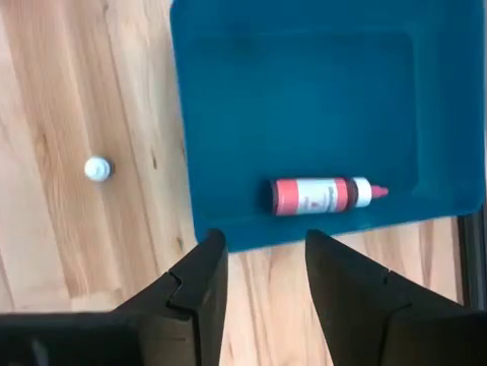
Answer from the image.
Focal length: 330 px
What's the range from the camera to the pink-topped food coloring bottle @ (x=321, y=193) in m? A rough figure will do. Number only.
0.29
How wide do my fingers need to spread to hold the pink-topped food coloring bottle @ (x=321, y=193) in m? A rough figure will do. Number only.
0.03
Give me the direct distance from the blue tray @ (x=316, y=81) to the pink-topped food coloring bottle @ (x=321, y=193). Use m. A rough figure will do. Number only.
0.11
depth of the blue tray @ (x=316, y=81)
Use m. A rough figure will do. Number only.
0.32
